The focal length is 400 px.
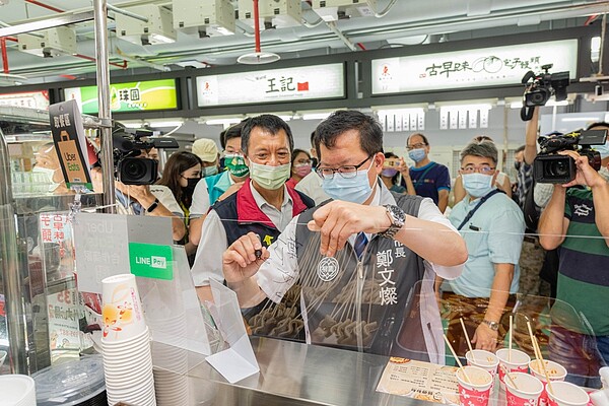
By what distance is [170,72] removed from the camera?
471 cm

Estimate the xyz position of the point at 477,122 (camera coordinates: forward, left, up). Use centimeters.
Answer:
(639, -276, 129)

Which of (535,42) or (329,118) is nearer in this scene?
(329,118)

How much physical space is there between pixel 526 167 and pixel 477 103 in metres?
0.79

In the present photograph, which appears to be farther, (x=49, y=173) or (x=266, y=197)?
(x=266, y=197)

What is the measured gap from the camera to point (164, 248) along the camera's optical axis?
3.28 feet

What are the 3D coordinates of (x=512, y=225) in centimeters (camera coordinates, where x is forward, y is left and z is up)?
(230, -120, -13)

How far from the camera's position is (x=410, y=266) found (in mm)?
1302

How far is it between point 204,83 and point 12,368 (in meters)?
4.04

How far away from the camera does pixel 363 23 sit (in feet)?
14.1

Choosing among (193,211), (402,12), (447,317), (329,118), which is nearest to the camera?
(447,317)

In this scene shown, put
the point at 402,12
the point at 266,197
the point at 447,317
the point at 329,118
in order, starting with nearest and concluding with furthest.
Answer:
the point at 447,317
the point at 329,118
the point at 266,197
the point at 402,12

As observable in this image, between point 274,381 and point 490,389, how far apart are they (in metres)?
0.50

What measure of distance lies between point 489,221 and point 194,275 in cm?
189

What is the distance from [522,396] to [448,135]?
21.1 feet

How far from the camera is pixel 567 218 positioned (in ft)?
7.29

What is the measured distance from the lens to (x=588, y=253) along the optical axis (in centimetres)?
185

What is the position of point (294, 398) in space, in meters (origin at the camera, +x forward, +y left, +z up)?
(0.93, 0.02, -0.45)

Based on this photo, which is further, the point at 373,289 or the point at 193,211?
the point at 193,211

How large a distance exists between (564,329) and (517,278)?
483 millimetres

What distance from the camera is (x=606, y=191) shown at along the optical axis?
6.60 ft

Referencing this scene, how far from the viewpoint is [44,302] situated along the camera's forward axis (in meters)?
1.04

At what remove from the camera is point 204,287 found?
3.63ft
